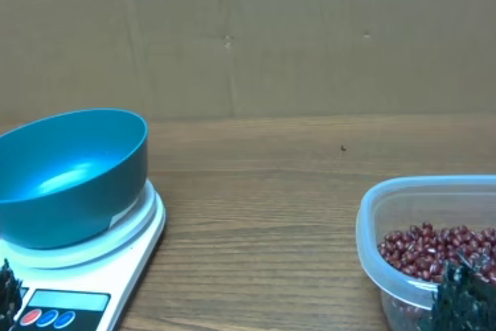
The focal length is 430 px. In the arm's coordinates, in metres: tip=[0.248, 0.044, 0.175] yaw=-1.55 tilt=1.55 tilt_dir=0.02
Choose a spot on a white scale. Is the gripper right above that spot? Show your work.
White scale: pixel (80, 278)
Going straight down, the gripper lands: below the picture
Offset right in the picture ≈ -0.142 m
Offset up in the picture ≈ 0.187 m
Picture right, in the arm's axes = (cos(yaw), sin(yaw)) = (cos(-1.55), sin(-1.55)) = (0.021, -1.000)
Picture up, in the arm's axes = (-sin(yaw), cos(yaw)) = (1.000, 0.021)
Move = offset right × picture right + offset up × picture up = -0.142 × (0.021, -1.000) + 0.187 × (1.000, 0.021) = (0.184, 0.146) m
Goal = tip + move = (0.248, 0.044) + (0.184, 0.146) = (0.432, 0.190) m
Distance to move = √(0.184² + 0.146²) = 0.235 m
Lined up (within 0.02 m)? 0.235 ≥ 0.02, so no
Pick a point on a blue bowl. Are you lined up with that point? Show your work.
Blue bowl: pixel (53, 178)
Going straight down, the gripper lands: below the picture
Offset right in the picture ≈ -0.204 m
Offset up in the picture ≈ 0.310 m
Picture right, in the arm's axes = (cos(yaw), sin(yaw)) = (cos(-1.55), sin(-1.55)) = (0.021, -1.000)
Picture up, in the arm's axes = (-sin(yaw), cos(yaw)) = (1.000, 0.021)
Move = offset right × picture right + offset up × picture up = -0.204 × (0.021, -1.000) + 0.310 × (1.000, 0.021) = (0.306, 0.211) m
Goal = tip + move = (0.248, 0.044) + (0.306, 0.211) = (0.554, 0.255) m
Distance to move = √(0.306² + 0.211²) = 0.372 m
Lined up (within 0.02 m)? 0.372 ≥ 0.02, so no
